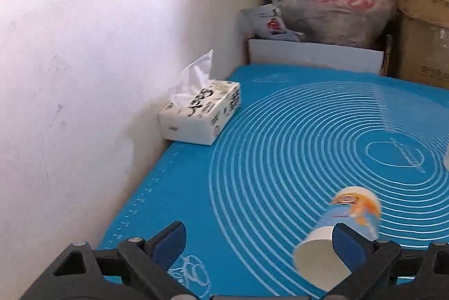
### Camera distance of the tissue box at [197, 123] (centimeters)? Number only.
35.8

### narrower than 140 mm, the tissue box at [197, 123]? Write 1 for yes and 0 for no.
1

